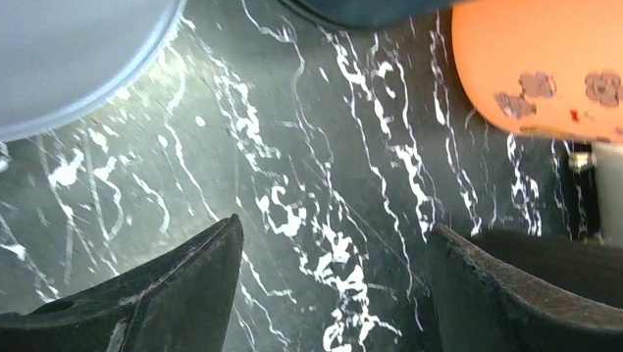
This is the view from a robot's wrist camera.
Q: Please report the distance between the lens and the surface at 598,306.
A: 75 mm.
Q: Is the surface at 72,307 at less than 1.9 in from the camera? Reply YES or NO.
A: NO.
